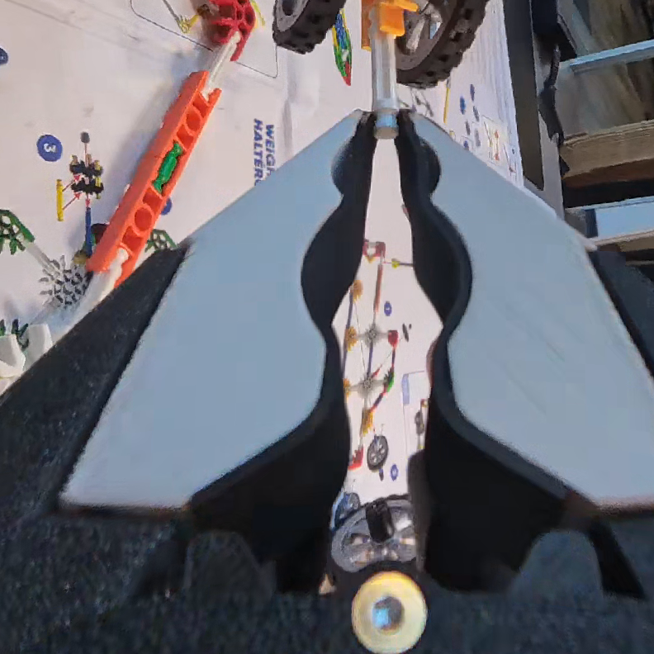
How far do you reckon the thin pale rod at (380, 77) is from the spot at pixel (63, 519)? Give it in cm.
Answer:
10.0cm
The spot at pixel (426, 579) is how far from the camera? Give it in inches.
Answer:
9.4in
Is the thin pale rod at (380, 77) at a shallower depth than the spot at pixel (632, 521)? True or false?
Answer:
false
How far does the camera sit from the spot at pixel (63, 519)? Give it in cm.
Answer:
7.0cm
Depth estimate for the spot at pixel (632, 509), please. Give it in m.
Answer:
0.066m
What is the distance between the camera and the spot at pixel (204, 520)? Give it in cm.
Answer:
7.0cm
